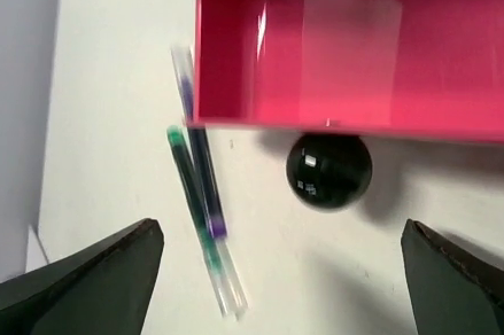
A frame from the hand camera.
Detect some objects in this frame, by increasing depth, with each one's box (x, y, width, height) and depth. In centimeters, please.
- black ball: [286, 134, 86, 76]; 15.2 cm
- green pen: [168, 126, 79, 192]; 26.6 cm
- purple pen: [171, 48, 56, 192]; 32.6 cm

